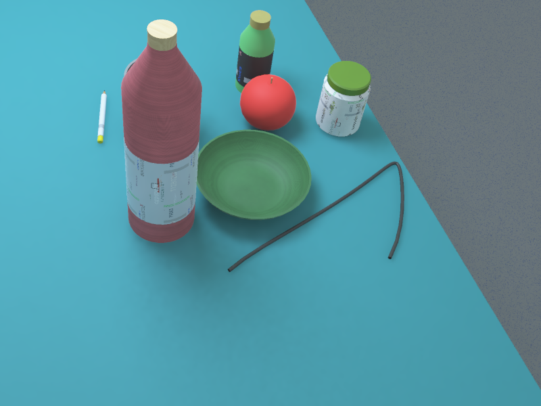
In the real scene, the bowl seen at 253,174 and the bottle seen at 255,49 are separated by 0.19 m, point to point.
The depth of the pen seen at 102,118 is 1.06 m.
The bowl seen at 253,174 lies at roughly 1.03 m from the camera.
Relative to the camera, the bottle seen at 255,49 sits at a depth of 1.07 m.
